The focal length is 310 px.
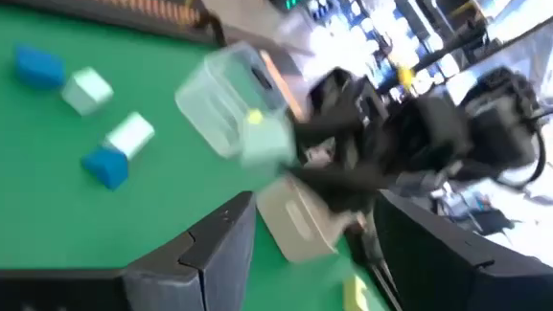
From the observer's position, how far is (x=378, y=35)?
15.250 ft

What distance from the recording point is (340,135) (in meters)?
0.284

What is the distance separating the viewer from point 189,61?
550 mm

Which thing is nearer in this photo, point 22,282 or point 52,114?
point 22,282

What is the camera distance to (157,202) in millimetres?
359

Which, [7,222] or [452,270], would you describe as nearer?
[452,270]

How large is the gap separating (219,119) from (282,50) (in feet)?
11.276

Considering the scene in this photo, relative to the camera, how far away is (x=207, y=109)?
45.5 centimetres

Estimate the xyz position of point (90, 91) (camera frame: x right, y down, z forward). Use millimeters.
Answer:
(-193, -67, 323)

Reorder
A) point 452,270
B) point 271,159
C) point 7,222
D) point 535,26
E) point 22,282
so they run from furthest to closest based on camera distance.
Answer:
point 535,26, point 7,222, point 271,159, point 452,270, point 22,282

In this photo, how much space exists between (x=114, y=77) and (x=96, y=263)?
23.7 centimetres

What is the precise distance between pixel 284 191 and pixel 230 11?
310.1cm

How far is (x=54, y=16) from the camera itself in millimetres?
371

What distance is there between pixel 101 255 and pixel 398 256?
0.284 m

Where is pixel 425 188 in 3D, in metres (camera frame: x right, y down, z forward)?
(0.146, 0.033, 0.301)

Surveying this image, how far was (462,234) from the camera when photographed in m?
0.070

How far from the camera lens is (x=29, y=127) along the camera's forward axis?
0.291 meters

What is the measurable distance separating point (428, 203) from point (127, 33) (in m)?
1.237

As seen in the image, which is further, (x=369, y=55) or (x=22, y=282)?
(x=369, y=55)

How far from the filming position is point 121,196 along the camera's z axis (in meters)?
0.328

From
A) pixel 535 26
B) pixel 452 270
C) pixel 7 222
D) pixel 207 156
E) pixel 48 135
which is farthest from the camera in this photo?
pixel 535 26

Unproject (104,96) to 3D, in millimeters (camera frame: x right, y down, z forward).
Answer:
(-185, -64, 336)

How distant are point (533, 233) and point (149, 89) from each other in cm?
541.3
